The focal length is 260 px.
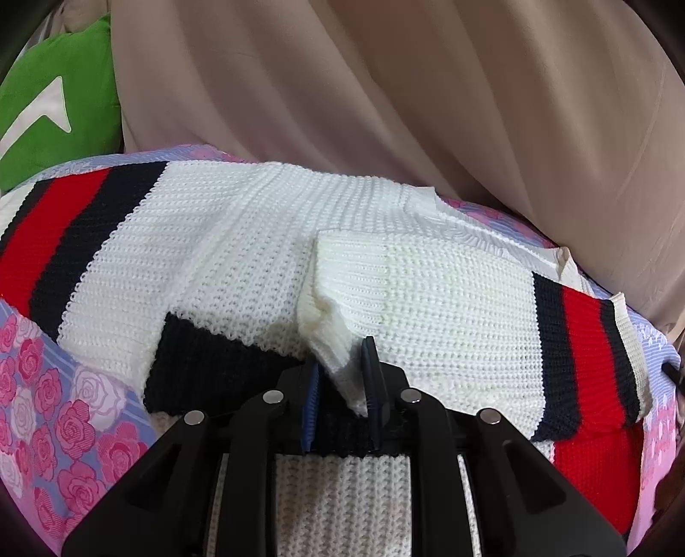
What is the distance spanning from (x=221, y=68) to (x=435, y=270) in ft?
0.793

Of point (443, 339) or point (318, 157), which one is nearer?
point (443, 339)

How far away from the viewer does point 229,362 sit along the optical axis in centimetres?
11.0

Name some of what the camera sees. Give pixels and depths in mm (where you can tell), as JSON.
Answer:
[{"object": "sheet", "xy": [72, 410]}, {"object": "curtain", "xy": [385, 94], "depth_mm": 176}]

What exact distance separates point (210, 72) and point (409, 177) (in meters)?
0.221

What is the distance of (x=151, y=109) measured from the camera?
194 mm

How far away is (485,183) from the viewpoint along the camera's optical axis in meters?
0.214

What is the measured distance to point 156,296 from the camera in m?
0.121

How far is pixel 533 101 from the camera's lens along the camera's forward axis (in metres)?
0.107

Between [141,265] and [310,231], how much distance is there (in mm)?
112

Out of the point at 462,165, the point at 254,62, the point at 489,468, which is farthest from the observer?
the point at 462,165

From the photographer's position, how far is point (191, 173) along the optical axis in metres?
0.174

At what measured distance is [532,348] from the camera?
0.422 feet

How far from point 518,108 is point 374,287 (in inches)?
6.26

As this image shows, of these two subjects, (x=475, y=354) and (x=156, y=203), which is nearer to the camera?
(x=475, y=354)

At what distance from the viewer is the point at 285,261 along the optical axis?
14.2 cm

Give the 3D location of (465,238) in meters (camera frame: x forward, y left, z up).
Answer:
(0.161, -0.083, 0.027)

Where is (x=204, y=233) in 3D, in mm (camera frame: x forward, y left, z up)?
(143, 83, 28)
